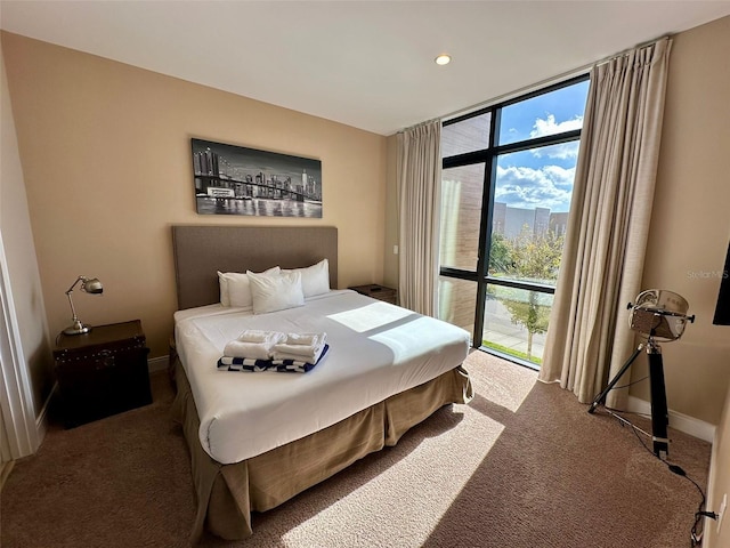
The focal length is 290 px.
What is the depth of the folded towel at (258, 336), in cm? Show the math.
Edges: (239, 336), (284, 338)
Physical size ≈ 27.8 cm
Size in pixels = √((284 − 239)² + (338 − 336)²) = 45 px
Distance from the camera = focal length × physical size ÷ size in pixels = 290 × 27.8 ÷ 45 = 179.2 cm
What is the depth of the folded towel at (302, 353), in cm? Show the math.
Edges: (270, 352), (326, 352)
Physical size ≈ 30.6 cm
Size in pixels = 326 − 270 = 56 px
Distance from the camera = focal length × physical size ÷ size in pixels = 290 × 30.6 ÷ 56 = 158.5 cm
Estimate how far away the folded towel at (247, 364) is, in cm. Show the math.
Edges: (217, 363), (271, 367)
Physical size ≈ 29.3 cm
Size in pixels = √((271 − 217)² + (367 − 363)²) = 54 px
Distance from the camera = focal length × physical size ÷ size in pixels = 290 × 29.3 ÷ 54 = 157.4 cm
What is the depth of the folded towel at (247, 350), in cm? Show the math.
Edges: (224, 348), (270, 351)
Physical size ≈ 25.5 cm
Size in pixels = √((270 − 224)² + (351 − 348)²) = 46 px
Distance from the camera = focal length × physical size ÷ size in pixels = 290 × 25.5 ÷ 46 = 160.8 cm
